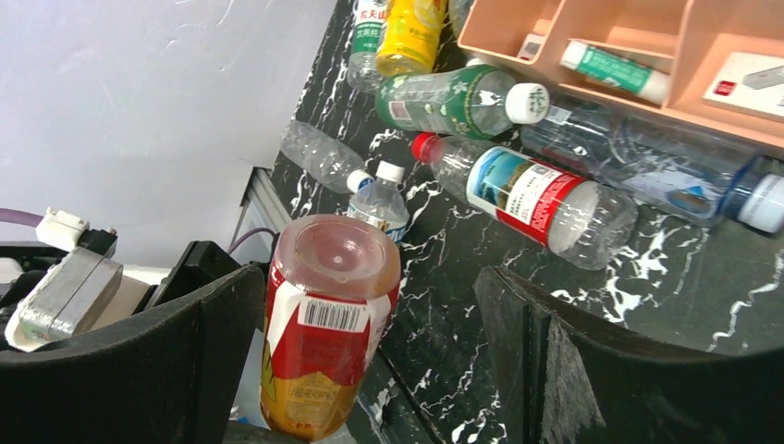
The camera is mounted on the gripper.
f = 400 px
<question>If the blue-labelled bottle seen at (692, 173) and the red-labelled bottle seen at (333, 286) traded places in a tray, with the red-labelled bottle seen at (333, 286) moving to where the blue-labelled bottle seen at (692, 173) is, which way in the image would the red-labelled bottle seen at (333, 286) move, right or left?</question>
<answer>right</answer>
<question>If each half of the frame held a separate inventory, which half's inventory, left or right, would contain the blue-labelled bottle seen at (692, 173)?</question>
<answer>right</answer>
